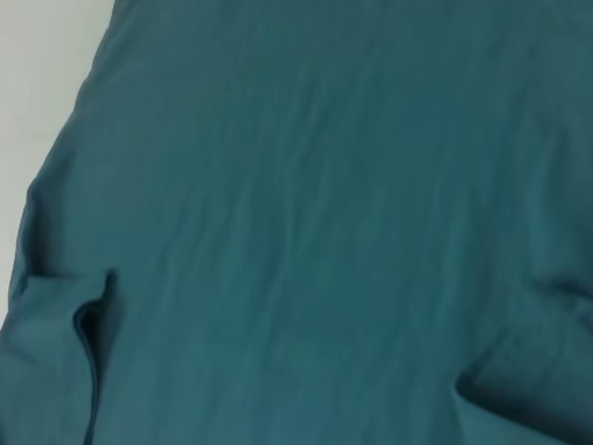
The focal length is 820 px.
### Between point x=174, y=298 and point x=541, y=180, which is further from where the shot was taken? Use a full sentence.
Comparing point x=541, y=180 with point x=174, y=298, the object at greater depth is point x=174, y=298.

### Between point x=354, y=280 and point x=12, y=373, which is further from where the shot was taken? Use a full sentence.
Comparing point x=12, y=373 with point x=354, y=280, the object at greater depth is point x=12, y=373.

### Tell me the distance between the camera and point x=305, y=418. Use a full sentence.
As far as I can tell, point x=305, y=418 is 39.2 cm from the camera.

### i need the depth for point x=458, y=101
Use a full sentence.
The camera sees point x=458, y=101 at a depth of 41.6 cm.

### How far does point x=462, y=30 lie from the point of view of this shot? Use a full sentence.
From the viewpoint of this photo, point x=462, y=30 is 43.6 cm away.

